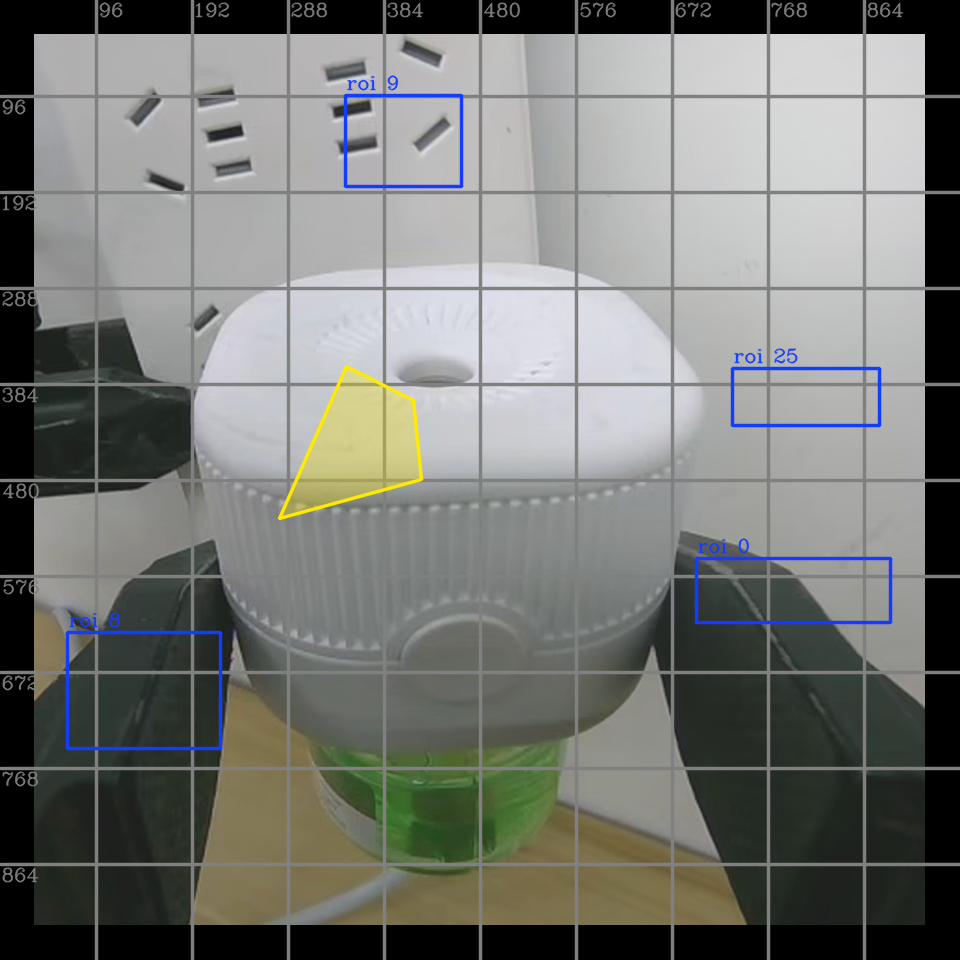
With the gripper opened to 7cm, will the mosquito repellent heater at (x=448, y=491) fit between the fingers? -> Yep
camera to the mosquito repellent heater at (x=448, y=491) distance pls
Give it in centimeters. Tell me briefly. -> The mosquito repellent heater at (x=448, y=491) sits about 6.8cm away.
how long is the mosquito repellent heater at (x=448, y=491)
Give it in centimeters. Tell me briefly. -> Somewhere around 9.2cm.
